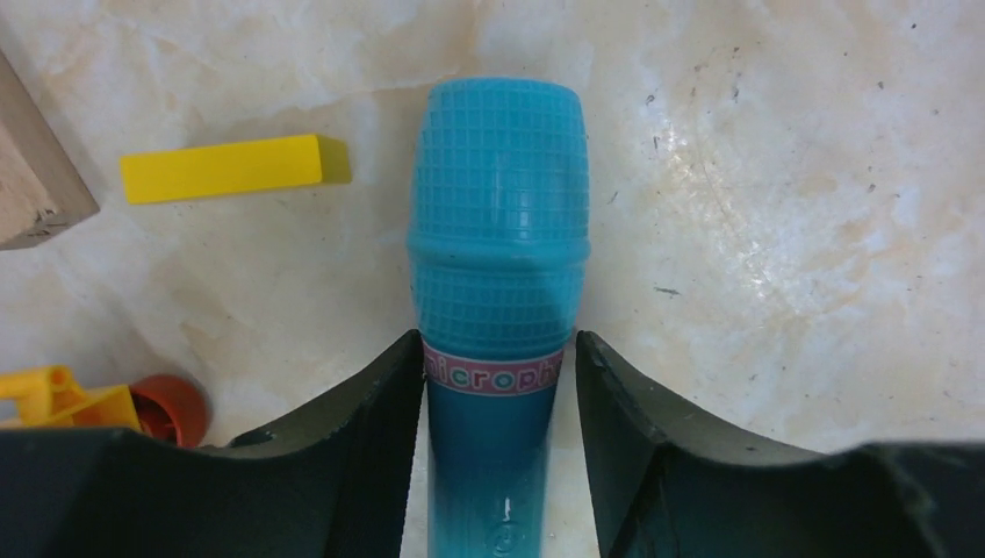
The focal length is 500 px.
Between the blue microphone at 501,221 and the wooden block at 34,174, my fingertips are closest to the blue microphone.
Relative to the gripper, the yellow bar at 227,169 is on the left.
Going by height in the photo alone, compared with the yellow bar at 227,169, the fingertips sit lower.
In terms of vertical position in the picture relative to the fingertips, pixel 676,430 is further down.
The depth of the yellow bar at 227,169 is 12.2 cm.
